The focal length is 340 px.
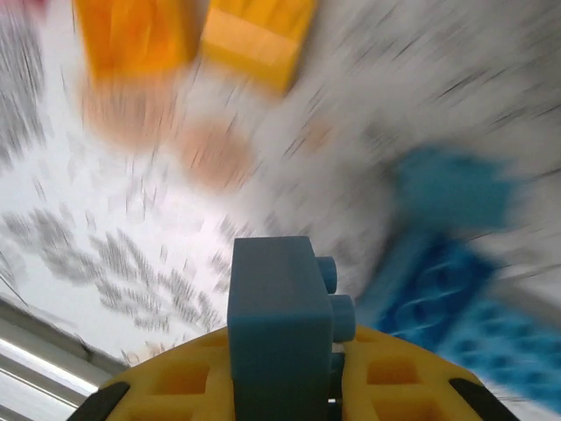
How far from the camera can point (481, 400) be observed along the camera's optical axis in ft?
0.183

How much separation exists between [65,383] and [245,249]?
0.155m

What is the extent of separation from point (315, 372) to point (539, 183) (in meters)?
0.130

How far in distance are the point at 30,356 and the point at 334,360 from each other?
17.3 centimetres

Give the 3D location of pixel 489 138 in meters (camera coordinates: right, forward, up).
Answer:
(0.082, 0.135, 0.029)

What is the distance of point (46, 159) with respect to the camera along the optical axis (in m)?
0.143

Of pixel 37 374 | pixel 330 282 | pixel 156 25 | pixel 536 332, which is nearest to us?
pixel 330 282

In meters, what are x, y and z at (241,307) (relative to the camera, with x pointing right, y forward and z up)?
(-0.008, 0.064, -0.018)

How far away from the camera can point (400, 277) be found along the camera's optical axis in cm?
13.0

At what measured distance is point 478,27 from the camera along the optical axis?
0.411 feet

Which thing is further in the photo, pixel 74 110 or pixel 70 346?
pixel 70 346

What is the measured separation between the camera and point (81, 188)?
0.146m

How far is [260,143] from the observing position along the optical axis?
139mm

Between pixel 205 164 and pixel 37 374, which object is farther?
pixel 37 374

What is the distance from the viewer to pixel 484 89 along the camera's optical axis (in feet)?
0.429

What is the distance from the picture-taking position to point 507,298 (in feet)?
0.499

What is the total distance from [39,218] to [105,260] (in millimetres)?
34
